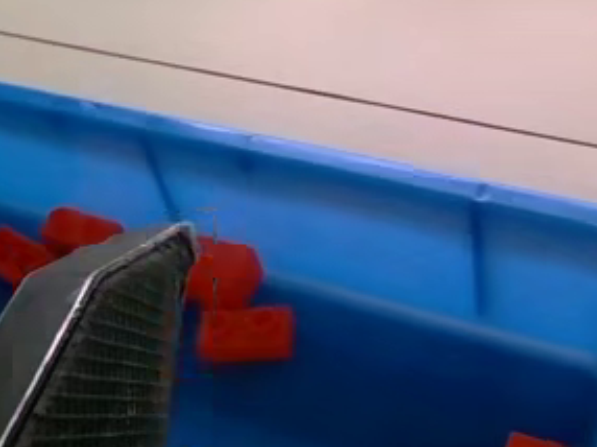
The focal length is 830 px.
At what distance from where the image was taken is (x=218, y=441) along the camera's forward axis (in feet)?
0.848

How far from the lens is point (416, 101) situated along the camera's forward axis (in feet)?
1.161

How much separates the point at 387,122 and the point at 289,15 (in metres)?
0.102

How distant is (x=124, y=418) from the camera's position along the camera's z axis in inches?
3.09

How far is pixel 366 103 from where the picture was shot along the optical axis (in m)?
0.359

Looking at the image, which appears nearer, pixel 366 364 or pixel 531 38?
pixel 366 364

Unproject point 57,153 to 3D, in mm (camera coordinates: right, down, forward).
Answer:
(-84, -25, 303)

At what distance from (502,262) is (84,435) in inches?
7.29

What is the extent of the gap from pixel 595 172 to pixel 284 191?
0.124 m

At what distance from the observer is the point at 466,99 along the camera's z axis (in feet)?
1.145

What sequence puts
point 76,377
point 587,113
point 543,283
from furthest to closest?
1. point 587,113
2. point 543,283
3. point 76,377

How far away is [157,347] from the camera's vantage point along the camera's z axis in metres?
0.089

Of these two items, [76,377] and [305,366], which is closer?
[76,377]

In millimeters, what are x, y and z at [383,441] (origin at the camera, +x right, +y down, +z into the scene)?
(25, 64, 244)

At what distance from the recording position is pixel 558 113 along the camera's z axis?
0.332 meters

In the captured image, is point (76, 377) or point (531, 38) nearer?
point (76, 377)

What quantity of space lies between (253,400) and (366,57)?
183 millimetres

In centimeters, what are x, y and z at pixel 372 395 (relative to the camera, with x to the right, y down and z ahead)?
(2.3, 5.3, 25.6)

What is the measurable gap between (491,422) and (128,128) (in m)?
0.147

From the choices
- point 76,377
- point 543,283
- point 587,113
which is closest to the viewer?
point 76,377

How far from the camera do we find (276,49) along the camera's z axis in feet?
1.312

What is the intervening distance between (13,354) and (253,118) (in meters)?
0.301

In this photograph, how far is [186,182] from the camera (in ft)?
0.925
